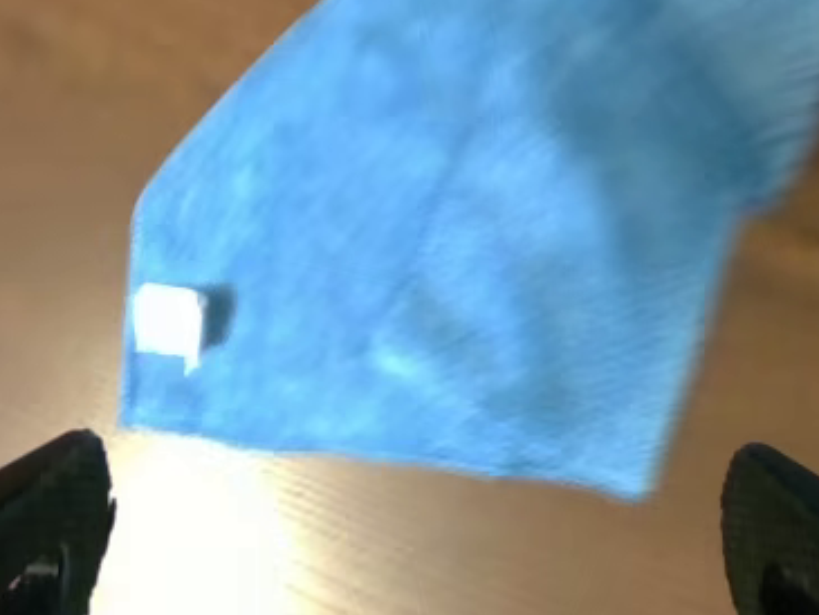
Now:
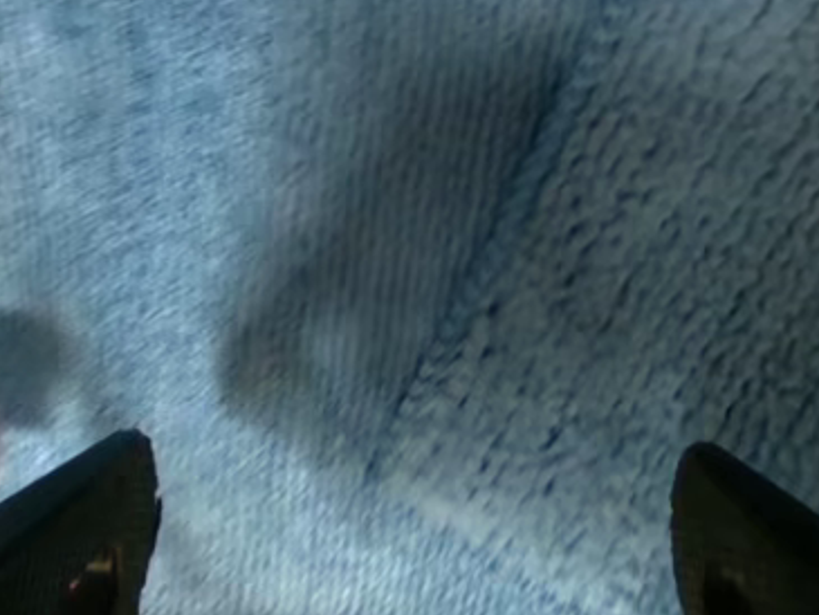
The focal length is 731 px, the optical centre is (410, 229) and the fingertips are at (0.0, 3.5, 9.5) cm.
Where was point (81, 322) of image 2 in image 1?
[251, 292]
